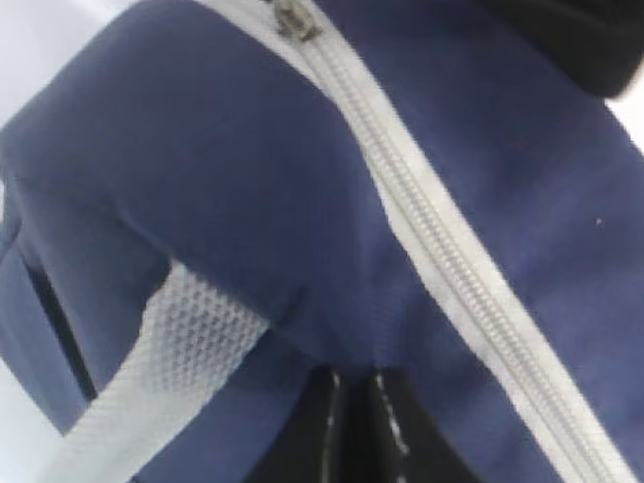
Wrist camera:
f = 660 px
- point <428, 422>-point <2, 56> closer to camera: Point <428, 422>.
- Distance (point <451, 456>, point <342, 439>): 0.018 metres.
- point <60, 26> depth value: 0.332 metres.
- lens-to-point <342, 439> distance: 0.098 metres.
